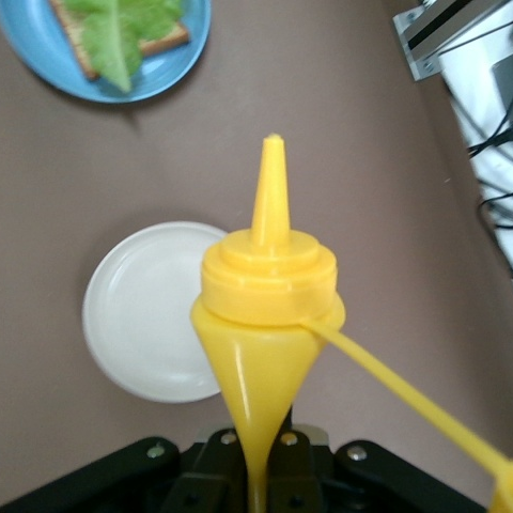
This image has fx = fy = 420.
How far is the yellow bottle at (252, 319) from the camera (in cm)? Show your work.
Physical size ≈ 3.6 cm
Edge pixels: (199, 297), (321, 348)
Size in the image = √((321 − 199)² + (348 − 297)²) = 132 px
Distance from the camera = focal length × physical size ÷ size in the image = 420 × 3.6 ÷ 132 = 11.5 cm
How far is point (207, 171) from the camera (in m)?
0.470
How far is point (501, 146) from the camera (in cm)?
54.8
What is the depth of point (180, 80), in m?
0.456
